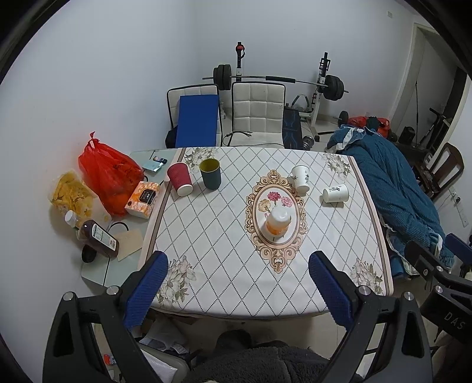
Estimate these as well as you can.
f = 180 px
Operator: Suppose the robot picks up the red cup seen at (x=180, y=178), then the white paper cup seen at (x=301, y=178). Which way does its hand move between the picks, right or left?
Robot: right
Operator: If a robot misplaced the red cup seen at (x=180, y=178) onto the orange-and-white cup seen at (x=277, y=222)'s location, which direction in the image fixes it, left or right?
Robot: left
